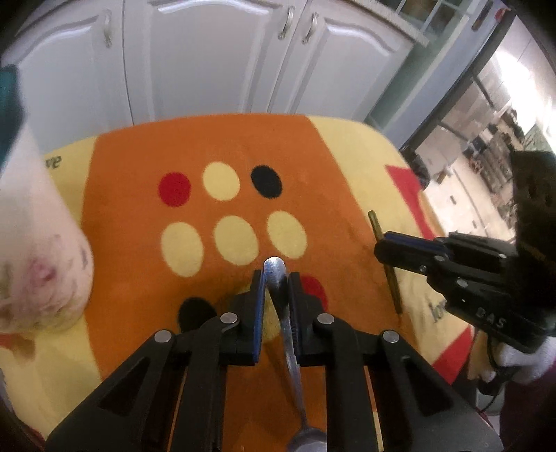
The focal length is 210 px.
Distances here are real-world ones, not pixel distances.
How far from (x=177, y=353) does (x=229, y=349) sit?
0.019 m

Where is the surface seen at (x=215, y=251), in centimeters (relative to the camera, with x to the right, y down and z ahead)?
(-4.3, 1.7, 14.9)

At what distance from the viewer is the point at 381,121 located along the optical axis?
0.774 meters

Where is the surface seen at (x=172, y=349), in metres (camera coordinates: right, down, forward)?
(-0.036, 0.043, 0.061)

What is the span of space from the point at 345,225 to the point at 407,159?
94.9 centimetres

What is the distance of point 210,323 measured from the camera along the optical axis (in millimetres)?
76

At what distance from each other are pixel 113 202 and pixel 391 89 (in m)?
0.982

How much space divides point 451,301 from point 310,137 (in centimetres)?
22.2

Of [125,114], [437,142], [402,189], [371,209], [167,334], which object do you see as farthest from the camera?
[437,142]

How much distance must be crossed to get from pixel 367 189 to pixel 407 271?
10.1 centimetres

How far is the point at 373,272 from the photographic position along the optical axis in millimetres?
176

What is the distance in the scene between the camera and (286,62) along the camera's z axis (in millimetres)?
490

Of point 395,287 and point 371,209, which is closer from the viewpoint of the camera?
point 395,287

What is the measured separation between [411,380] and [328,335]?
0.038 metres

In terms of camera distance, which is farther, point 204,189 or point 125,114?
point 125,114

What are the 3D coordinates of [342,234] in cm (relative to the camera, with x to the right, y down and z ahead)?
(6.0, 0.6, 18.5)

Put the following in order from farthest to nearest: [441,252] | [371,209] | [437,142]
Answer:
[437,142]
[371,209]
[441,252]

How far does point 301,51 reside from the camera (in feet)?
1.507

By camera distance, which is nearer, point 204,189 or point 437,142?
point 204,189

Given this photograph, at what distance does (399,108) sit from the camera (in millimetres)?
661

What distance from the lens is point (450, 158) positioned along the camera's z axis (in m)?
1.291

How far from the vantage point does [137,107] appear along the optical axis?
463 millimetres

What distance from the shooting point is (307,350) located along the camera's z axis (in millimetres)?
69
